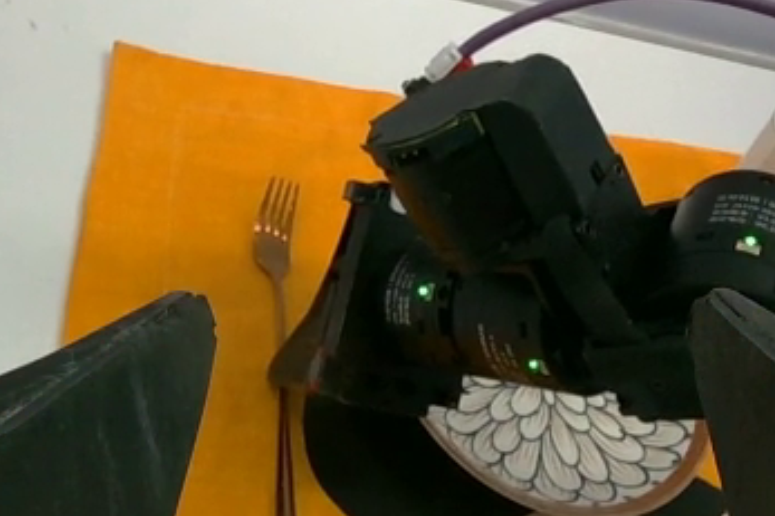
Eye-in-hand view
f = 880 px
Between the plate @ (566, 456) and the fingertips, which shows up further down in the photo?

the plate @ (566, 456)

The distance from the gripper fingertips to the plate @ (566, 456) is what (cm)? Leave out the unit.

36.0

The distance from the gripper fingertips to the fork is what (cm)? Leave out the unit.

40.6

